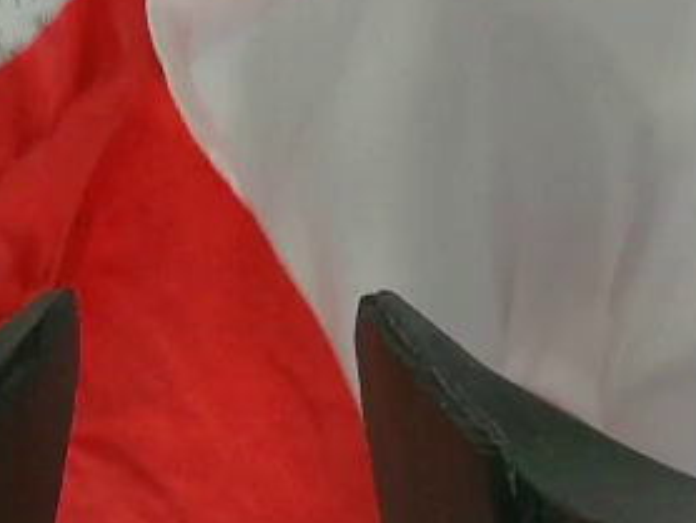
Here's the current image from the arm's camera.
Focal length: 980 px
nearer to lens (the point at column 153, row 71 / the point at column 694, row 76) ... the point at column 694, row 76
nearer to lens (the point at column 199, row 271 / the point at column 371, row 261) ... the point at column 371, row 261
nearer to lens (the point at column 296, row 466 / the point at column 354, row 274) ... the point at column 354, row 274
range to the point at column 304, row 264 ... 26.7 cm
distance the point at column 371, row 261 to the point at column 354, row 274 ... 0.6 cm
